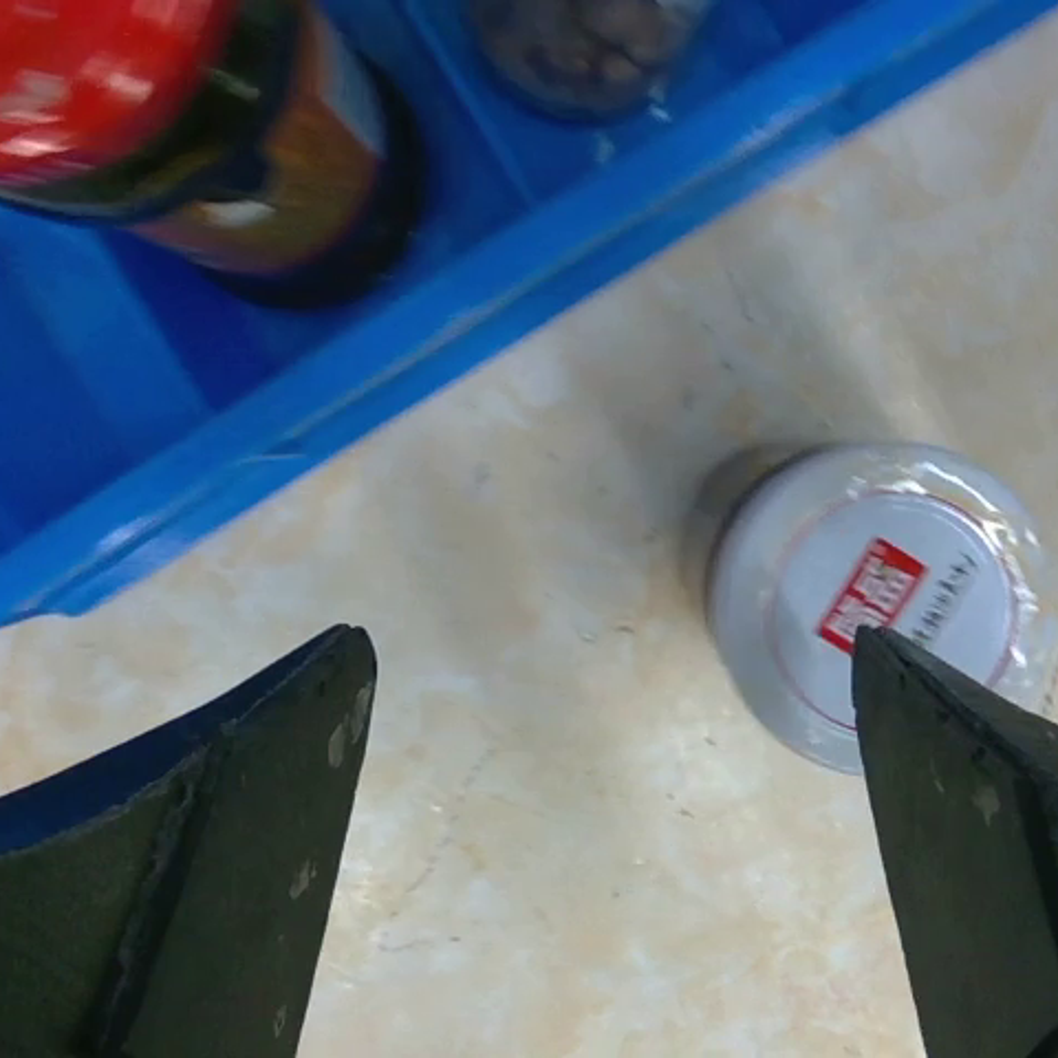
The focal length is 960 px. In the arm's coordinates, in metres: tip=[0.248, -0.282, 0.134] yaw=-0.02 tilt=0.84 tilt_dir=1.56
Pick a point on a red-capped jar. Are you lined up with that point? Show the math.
Red-capped jar: pixel (186, 122)
Spot straight below the gripper: (610, 586)
Error right in the image ≈ -0.061 m
Error up in the image ≈ 0.078 m
Image right, in the arm's axes = (cos(yaw), sin(yaw)) = (cos(-0.02), sin(-0.02)) = (1.000, -0.020)
Image up, in the arm's axes = (-sin(yaw), cos(yaw)) = (0.020, 1.000)
Move = error right · image right + error up · image up = -0.061 · (1.000, -0.020) + 0.078 · (0.020, 1.000) = (-0.059, 0.079) m
New position = tip + move = (0.248, -0.282) + (-0.059, 0.079) = (0.189, -0.203) m
Distance to move = √((-0.059)² + 0.079²) = 0.099 m
Lined up (within 0.02 m)? 0.099 ≥ 0.02, so no
